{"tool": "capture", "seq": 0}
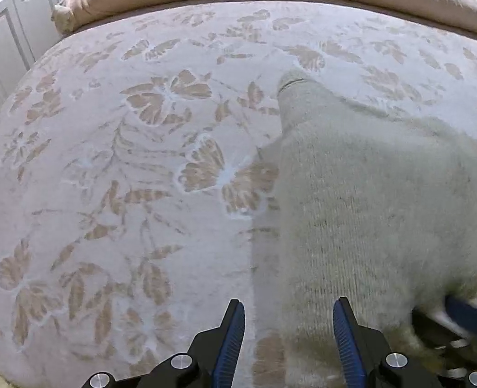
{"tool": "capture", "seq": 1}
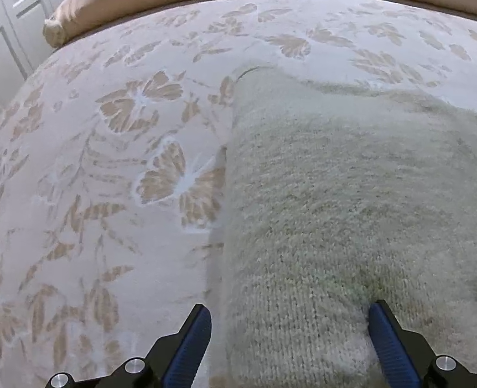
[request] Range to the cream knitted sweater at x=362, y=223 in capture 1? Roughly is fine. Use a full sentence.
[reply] The camera sees the cream knitted sweater at x=362, y=223 in capture 1 at a depth of 12 cm.
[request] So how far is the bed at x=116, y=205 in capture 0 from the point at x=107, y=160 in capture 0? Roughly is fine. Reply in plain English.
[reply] Straight-line distance, the bed at x=116, y=205 in capture 0 to the point at x=107, y=160 in capture 0: 7 cm.
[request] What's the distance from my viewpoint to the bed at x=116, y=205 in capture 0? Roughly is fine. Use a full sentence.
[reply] The depth of the bed at x=116, y=205 in capture 0 is 28 cm.
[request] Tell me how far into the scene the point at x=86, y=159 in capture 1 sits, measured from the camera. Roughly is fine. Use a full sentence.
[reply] The depth at the point at x=86, y=159 in capture 1 is 30 cm.
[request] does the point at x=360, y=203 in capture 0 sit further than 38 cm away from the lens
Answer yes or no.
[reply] No.
